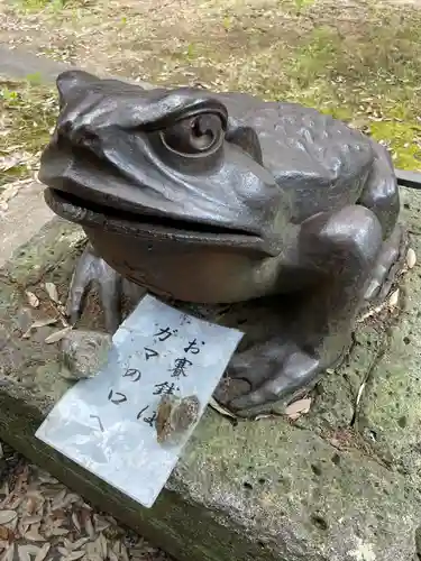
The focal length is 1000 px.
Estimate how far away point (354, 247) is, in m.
1.17
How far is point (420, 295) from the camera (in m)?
1.41
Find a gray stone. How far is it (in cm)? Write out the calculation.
Location: (84, 352)
Edges: (66, 376), (103, 333)
Apparent size = √((103 − 66)² + (376 − 333)²) = 57 px
Physical size ≈ 6.9 cm
Distance from the camera = focal length × physical size / apparent size = 1000 × 6.9 / 57 = 121.1 cm
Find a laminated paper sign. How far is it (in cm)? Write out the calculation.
Location: (137, 394)
Edges: (85, 468), (198, 320)
Apparent size = √((198 − 85)² + (468 − 320)²) = 186 px
Physical size ≈ 22.4 cm
Distance from the camera = focal length × physical size / apparent size = 1000 × 22.4 / 186 = 120.4 cm
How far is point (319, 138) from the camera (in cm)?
123.7
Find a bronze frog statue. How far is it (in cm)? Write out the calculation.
Location: (228, 212)
Edges: (56, 125), (380, 293)
Apparent size = √((380 − 56)² + (293 − 125)²) = 365 px
Physical size ≈ 40.5 cm
Distance from the camera = focal length × physical size / apparent size = 1000 × 40.5 / 365 = 111.0 cm
